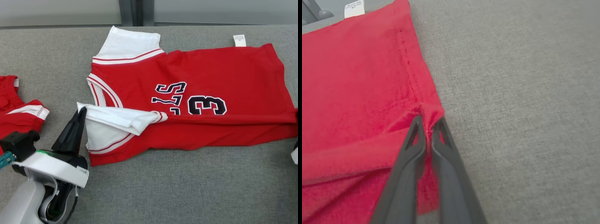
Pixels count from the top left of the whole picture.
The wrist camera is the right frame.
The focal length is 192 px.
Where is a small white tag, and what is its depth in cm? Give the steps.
Location: (354, 7)
Edges: (344, 10), (364, 6)
Apparent size = sqrt((364 - 344)^2 + (10 - 6)^2) = 20 px
True size ≈ 2.5 cm
Depth = focal length * true size / apparent size = 192 * 2.5 / 20 = 24.0 cm
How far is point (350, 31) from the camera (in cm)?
20.8
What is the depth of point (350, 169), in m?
0.113
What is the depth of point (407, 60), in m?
0.161
